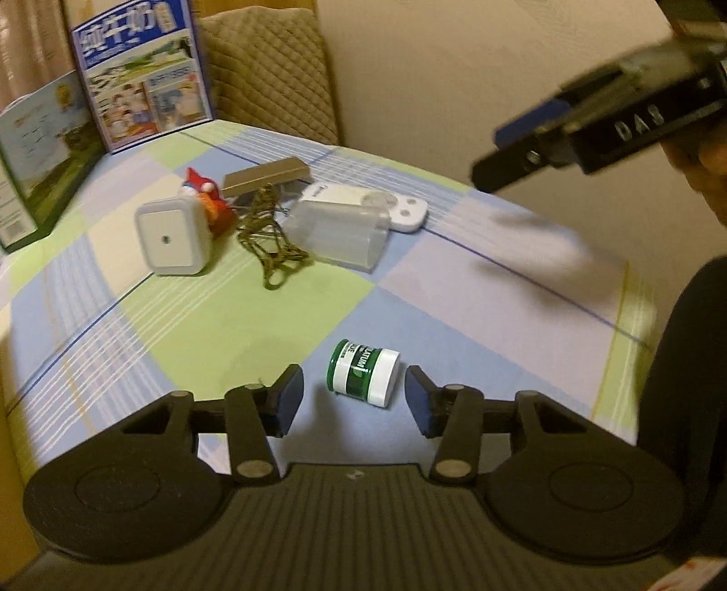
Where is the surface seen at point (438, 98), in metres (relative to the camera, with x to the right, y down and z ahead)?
(0.206, -0.469, 0.729)

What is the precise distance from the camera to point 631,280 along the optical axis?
0.23m

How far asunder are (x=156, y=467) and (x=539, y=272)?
269mm

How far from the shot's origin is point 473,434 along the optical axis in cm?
7.2

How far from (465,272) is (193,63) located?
543 mm

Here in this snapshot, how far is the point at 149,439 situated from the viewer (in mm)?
61

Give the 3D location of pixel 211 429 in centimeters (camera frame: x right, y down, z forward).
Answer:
(-4.4, 4.3, 9.0)

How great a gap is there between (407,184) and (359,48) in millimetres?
682

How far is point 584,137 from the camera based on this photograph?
0.09 metres

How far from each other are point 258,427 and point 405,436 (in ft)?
0.38

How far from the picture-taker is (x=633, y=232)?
0.60 m

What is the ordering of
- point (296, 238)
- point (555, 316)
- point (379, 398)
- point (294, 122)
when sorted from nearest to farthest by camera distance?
point (379, 398)
point (555, 316)
point (296, 238)
point (294, 122)

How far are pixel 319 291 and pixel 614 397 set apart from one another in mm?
222

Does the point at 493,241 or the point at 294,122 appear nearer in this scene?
the point at 493,241

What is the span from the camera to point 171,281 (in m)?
0.26

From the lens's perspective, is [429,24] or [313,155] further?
[429,24]

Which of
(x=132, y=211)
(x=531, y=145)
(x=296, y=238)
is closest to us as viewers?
(x=531, y=145)

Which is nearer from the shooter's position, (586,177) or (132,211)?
(132,211)

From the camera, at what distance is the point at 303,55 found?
0.70m

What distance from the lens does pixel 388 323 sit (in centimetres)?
22.1

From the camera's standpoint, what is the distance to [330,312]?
0.758 ft

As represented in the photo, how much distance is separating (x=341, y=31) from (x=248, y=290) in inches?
33.77

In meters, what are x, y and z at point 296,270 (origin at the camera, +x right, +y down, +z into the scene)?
(-0.046, -0.014, 0.260)
